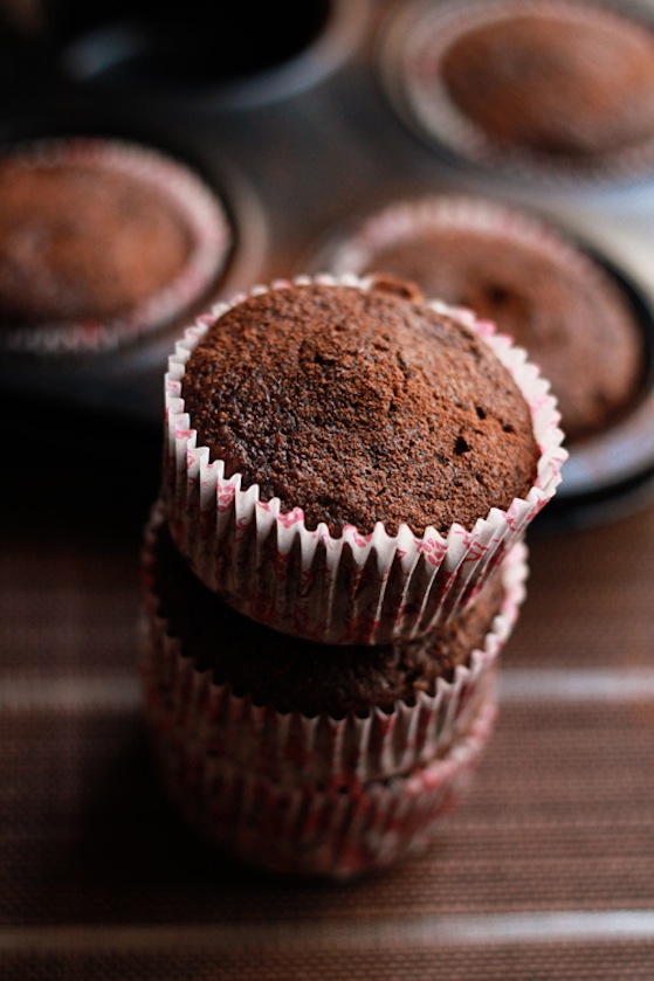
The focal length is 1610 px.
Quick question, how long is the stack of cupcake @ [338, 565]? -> 108 mm.
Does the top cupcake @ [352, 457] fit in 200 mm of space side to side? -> Yes.
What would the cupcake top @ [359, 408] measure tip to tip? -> 63 mm.
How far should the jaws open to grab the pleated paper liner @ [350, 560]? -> 64 mm.
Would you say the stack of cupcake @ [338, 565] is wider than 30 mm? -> Yes.
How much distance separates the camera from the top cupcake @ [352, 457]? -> 281 mm.
